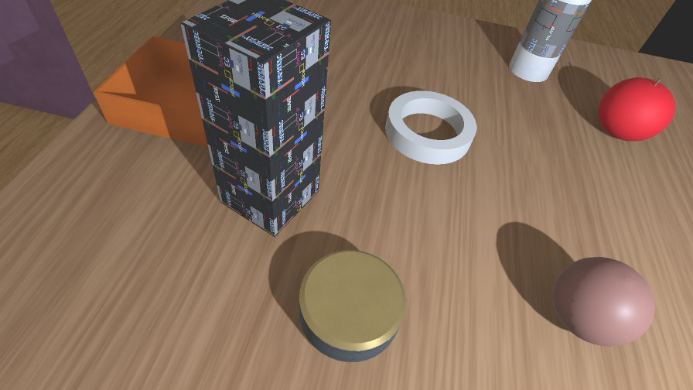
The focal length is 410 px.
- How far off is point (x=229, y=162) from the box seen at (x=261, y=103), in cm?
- around 9.2 cm
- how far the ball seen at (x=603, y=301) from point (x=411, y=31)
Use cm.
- around 50.2 cm
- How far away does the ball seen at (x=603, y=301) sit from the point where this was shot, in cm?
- around 30.4 cm
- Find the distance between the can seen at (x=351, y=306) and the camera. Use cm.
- around 31.1 cm
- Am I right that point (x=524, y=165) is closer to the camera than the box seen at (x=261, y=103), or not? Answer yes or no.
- no
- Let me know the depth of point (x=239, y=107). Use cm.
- around 28.2 cm
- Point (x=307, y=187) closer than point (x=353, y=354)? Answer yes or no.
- no
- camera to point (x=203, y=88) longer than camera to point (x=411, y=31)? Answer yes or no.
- no
